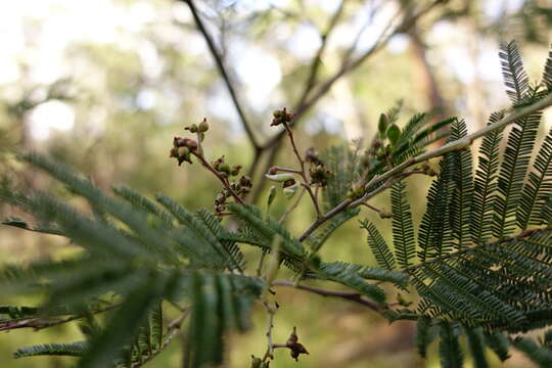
### Would you mind estimating how wide the green leaflet seen at column 486, row 183 is? Tell me briefly.
Close to 0.006 m.

### Okay, and how long is the green leaflet seen at column 486, row 183? Tell me briefly.
About 0.033 m.

### Depth estimate for the thin branch seen at column 331, row 293, please. Tell me briefly.
The thin branch seen at column 331, row 293 sits about 0.169 m away.

### Looking at the picture, what's the actual width of the flower bud cluster seen at column 233, row 185? Tell me briefly.
Close to 0.010 m.

### Give me the depth of the flower bud cluster seen at column 233, row 185. Tell me briefly.
The flower bud cluster seen at column 233, row 185 sits about 0.193 m away.

